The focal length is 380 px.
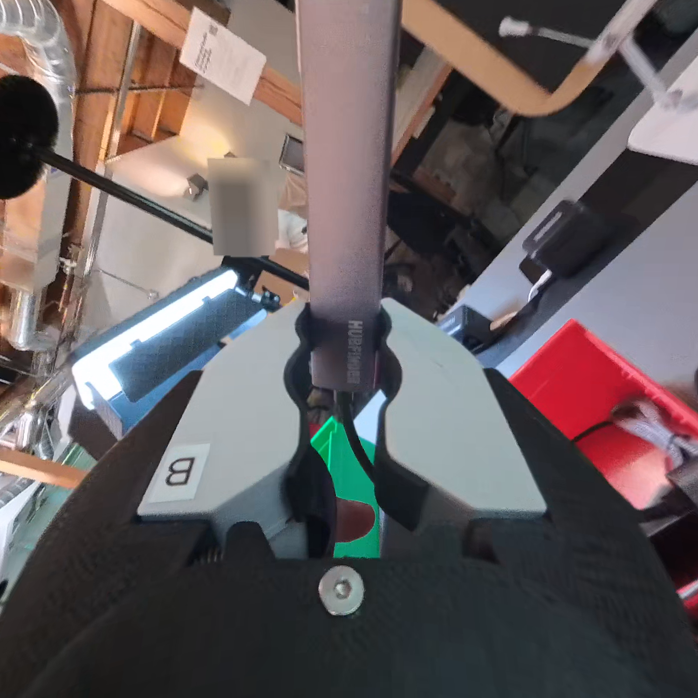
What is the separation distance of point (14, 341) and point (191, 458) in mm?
4935

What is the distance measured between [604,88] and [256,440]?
7.651 feet

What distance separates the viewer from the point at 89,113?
3870mm

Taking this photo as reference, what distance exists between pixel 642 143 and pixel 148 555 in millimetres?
610

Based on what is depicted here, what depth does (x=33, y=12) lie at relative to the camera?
6.440 ft

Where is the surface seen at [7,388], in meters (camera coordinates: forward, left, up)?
(4.587, 4.185, -0.468)

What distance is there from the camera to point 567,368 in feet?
1.077

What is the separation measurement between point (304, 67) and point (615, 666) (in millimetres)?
111

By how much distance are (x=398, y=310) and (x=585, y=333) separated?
0.821ft

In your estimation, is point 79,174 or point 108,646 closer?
point 108,646

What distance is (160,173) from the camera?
15.772 ft

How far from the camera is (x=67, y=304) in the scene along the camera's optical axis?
4.357 meters

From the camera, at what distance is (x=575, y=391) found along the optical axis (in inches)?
13.36

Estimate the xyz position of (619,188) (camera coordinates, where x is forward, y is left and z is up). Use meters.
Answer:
(0.452, -0.330, 0.198)

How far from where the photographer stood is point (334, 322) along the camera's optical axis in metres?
0.117

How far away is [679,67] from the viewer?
1.450ft

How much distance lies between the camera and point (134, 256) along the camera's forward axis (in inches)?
191.58

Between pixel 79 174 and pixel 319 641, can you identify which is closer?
pixel 319 641

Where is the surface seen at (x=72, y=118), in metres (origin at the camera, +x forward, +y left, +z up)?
(2.704, 2.068, 1.731)

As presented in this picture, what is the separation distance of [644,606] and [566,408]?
33.7 centimetres
